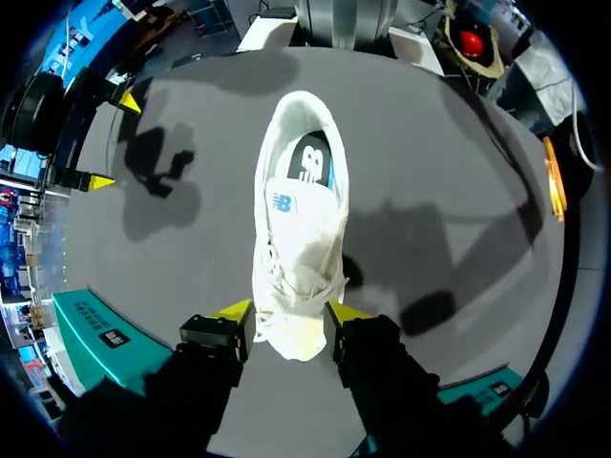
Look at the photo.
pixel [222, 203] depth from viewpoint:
27.4 cm
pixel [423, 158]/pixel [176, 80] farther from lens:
Pixel [176, 80]
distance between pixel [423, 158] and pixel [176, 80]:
52.8 cm
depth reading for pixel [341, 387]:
23.8 cm
